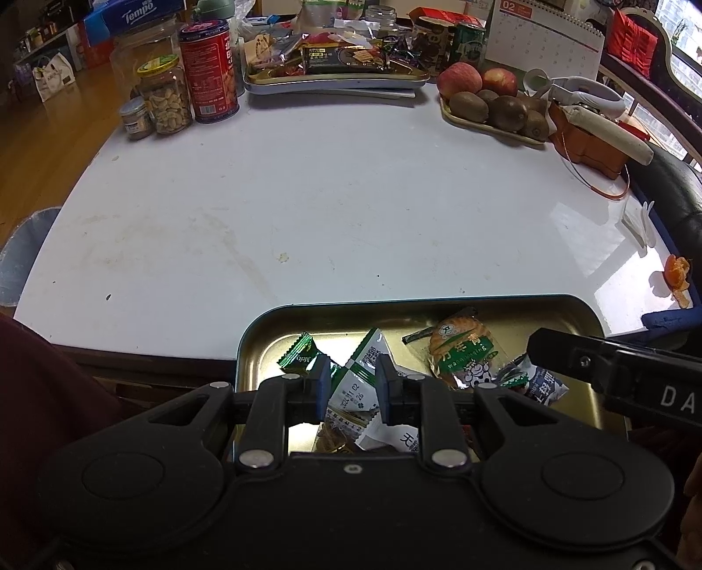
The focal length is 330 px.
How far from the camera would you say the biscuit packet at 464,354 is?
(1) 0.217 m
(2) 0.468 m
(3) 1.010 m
1
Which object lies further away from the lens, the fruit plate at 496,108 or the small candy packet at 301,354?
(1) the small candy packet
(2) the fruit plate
2
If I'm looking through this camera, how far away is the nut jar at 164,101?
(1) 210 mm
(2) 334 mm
2
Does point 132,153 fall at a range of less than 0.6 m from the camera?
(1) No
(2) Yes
2
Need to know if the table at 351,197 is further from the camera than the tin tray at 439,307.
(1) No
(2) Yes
2
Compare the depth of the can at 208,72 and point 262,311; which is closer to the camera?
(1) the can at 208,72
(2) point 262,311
2
